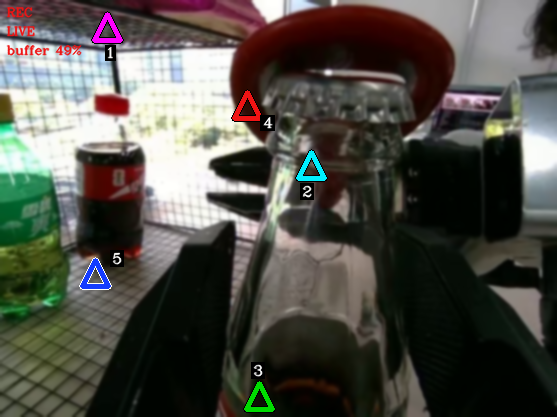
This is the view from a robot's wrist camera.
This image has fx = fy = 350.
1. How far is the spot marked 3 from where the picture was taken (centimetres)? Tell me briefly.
Approximately 7.7 cm.
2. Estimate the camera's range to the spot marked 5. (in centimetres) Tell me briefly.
Roughly 31.0 cm.
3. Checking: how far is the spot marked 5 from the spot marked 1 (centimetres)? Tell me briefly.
Around 20.4 cm, point to point.
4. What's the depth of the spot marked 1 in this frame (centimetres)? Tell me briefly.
Depth: 25.4 cm.
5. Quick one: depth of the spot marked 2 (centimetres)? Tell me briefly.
Approximately 7.5 cm.
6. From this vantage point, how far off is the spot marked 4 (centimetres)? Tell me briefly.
Approximately 8.0 cm.
